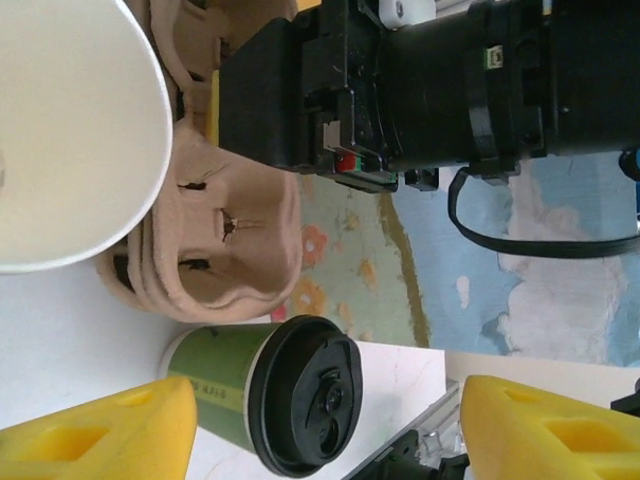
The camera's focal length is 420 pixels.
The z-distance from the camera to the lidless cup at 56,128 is 0.157 m.
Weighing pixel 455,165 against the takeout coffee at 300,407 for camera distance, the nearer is pixel 455,165.
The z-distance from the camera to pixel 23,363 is 0.216 m.
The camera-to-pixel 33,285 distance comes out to 0.221 m.
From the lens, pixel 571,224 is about 0.223 m away.
